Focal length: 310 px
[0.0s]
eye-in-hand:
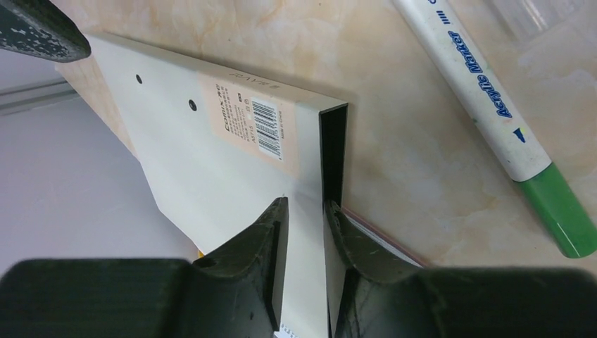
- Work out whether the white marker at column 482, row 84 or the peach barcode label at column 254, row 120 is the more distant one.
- The peach barcode label is farther.
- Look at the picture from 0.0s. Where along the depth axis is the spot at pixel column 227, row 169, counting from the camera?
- It's about 21.8 centimetres away.
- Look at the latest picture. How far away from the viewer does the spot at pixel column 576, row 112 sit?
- Looks like 8.9 centimetres.
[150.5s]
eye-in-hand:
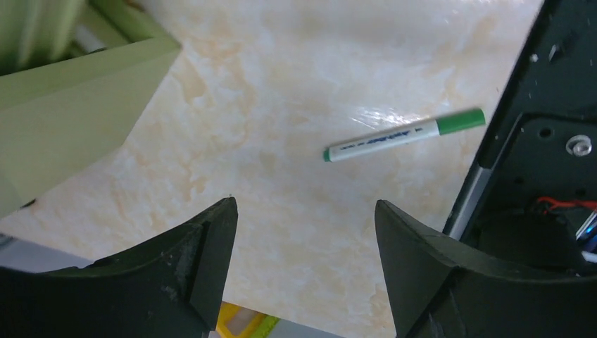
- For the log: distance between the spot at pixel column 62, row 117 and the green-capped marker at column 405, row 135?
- Roughly 22.9 centimetres.
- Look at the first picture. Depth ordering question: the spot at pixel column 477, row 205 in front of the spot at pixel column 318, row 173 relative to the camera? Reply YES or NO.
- YES.
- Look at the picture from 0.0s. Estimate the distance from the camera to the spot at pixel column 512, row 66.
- 9.5 centimetres, roughly.
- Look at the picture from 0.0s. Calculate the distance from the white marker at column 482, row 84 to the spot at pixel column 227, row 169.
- 16.8 centimetres or so.
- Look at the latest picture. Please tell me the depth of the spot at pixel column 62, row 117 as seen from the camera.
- I'd estimate 18.2 centimetres.
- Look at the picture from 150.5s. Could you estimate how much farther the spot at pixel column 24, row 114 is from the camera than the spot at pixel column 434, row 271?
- It's 7.2 centimetres deeper.
